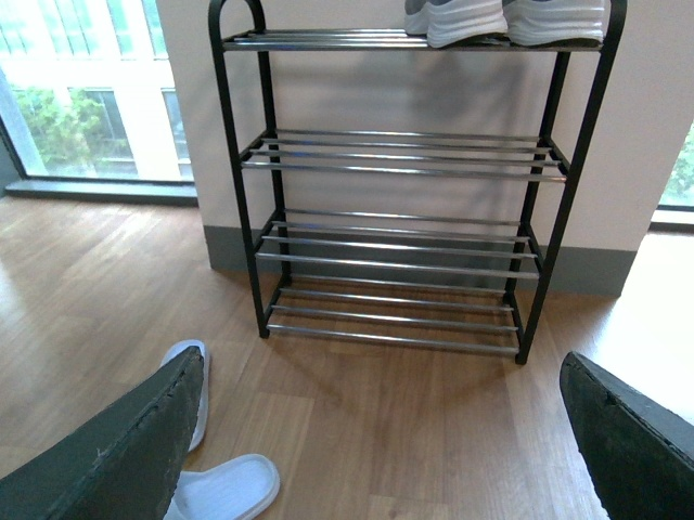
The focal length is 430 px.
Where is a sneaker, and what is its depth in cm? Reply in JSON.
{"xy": [538, 22], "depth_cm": 44.7}
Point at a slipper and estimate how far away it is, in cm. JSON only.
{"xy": [236, 490], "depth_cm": 62.2}
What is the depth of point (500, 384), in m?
0.757
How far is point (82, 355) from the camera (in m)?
0.875
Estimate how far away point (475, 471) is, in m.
0.630
